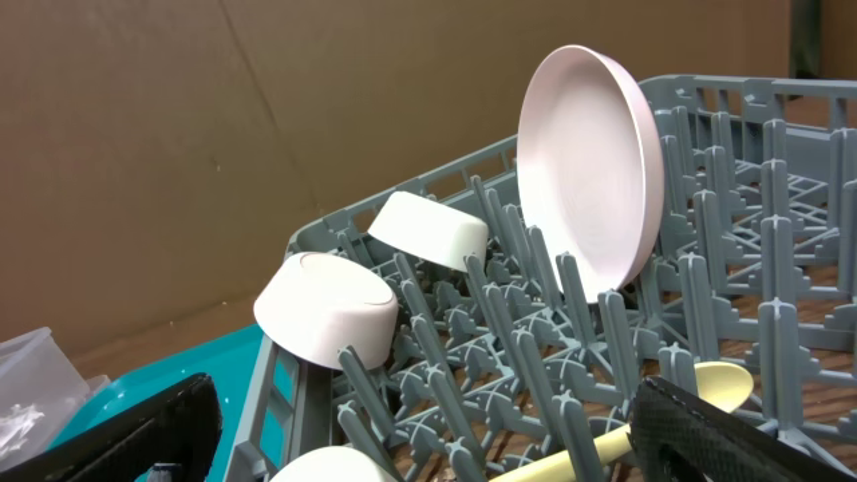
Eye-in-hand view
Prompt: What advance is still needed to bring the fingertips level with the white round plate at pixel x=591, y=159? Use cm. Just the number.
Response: 26.4

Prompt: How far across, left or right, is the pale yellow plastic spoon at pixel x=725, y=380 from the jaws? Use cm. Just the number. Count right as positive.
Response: +16.2

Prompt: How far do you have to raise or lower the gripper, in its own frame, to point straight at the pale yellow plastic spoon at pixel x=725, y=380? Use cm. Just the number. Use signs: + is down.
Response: +9.5

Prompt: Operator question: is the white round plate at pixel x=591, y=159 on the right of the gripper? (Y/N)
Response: Y

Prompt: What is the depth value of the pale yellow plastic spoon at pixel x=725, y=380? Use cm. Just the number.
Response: 23.2

